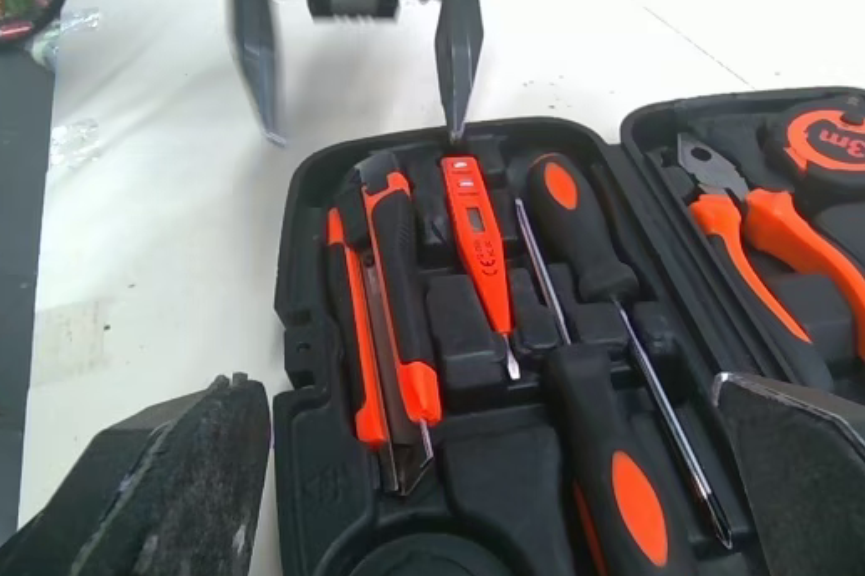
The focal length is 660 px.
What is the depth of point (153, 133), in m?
0.374
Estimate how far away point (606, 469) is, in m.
0.186
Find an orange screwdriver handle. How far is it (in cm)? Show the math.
Pixel: (641, 553)
Edge pixels: (580, 506), (655, 479)
Apparent span = √((655 − 580)² + (506 − 479)²) = 80 px
Real span ≈ 2.2 cm
Distance = focal length × real span ÷ apparent span = 660 × 2.2 ÷ 80 = 18.2 cm
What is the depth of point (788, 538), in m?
0.080
